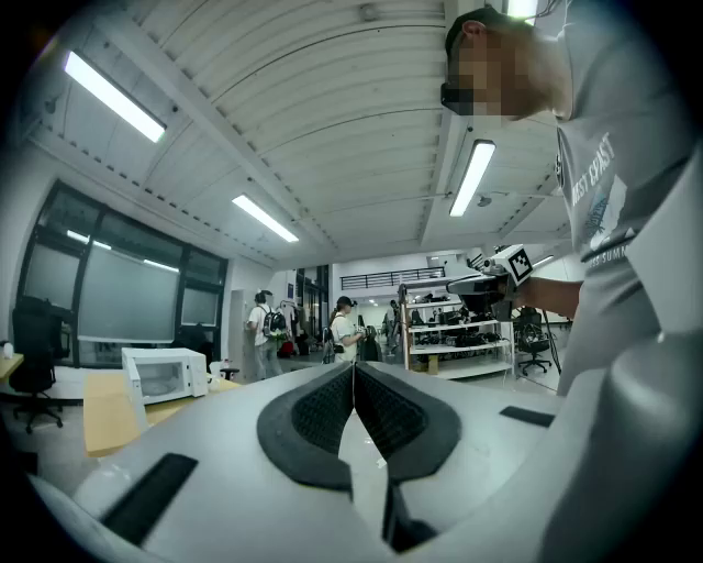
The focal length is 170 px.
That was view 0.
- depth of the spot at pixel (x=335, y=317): 2.13 m
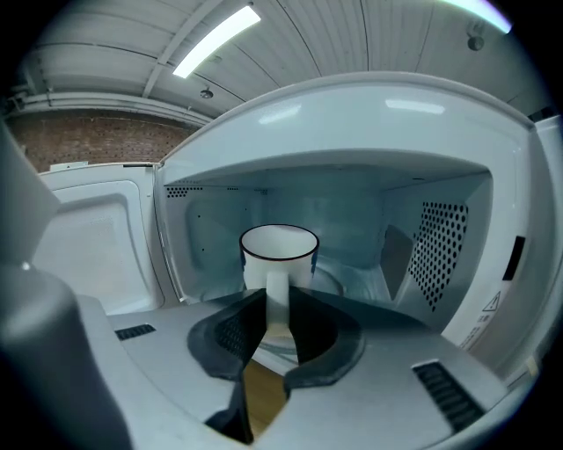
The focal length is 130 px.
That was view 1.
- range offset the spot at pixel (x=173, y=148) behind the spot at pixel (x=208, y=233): 1.76 m
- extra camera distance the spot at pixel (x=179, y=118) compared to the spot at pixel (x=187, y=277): 1.60 m
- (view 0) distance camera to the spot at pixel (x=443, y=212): 2.56 m
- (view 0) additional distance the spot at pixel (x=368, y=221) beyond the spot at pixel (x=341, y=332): 0.91 m
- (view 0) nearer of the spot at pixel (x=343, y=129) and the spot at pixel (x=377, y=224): the spot at pixel (x=343, y=129)
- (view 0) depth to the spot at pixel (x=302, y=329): 4.87 m
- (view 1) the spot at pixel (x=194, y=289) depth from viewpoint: 0.21 m
